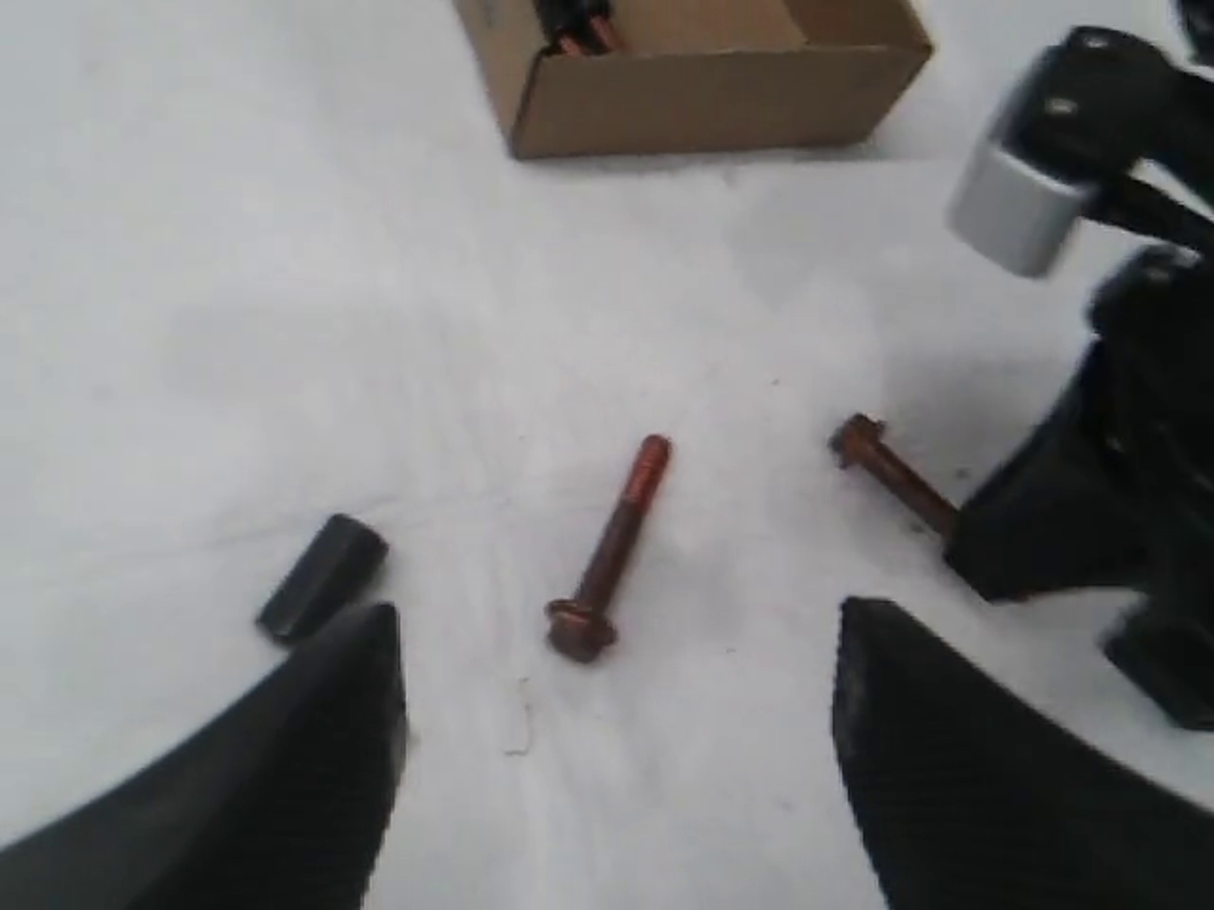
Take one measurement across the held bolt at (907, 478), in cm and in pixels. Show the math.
Real size ≈ 4.6 cm
Edges: (839, 429), (957, 514)
Apparent size = sqrt((957 - 839)^2 + (514 - 429)^2) = 145 px
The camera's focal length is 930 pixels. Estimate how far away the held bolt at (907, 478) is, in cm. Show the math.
Depth = focal length * real size / apparent size = 930 * 4.6 / 145 = 29.5 cm
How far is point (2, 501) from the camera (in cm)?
22.9
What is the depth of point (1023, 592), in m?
0.290
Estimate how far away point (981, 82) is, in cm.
42.1
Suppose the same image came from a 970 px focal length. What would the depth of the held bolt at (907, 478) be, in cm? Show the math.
Depth = focal length * real size / apparent size = 970 * 4.6 / 145 = 30.8 cm
